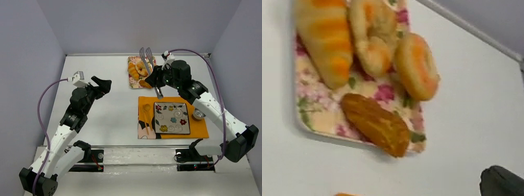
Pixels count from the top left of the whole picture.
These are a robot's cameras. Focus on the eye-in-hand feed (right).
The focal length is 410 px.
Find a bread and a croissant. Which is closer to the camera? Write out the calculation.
Bread: pixel (417, 66), depth ≈ 55.5 cm
Croissant: pixel (324, 24), depth ≈ 47.3 cm
Compare the depths: 47.3 < 55.5
Answer: croissant
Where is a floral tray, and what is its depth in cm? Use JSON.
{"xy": [304, 115], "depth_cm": 46.8}
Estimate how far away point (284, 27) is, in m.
0.49
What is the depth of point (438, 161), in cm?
61.5
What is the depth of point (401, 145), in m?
0.51
